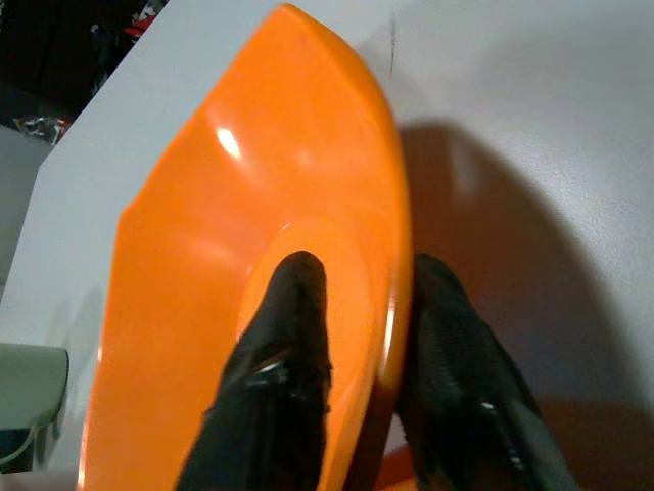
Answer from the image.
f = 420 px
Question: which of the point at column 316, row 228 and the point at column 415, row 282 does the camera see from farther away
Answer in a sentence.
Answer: That's the point at column 316, row 228.

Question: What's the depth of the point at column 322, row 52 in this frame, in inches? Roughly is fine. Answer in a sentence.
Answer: It's 5 in away.

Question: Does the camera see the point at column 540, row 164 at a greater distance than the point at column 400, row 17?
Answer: No.

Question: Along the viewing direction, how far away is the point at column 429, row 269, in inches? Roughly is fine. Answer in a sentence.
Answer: The point at column 429, row 269 sits about 3 in away.

